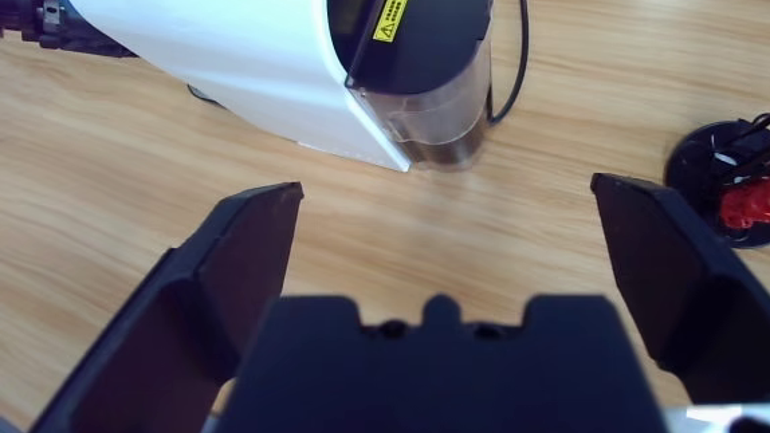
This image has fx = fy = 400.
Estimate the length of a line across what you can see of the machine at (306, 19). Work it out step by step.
True size ≈ 35.9 cm
Opposite edges: (90, 24), (527, 15)
Apparent size = √((527 − 90)² + (24 − 15)²) = 437 px
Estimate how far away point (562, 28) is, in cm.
39.7
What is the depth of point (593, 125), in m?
0.37
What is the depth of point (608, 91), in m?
0.38
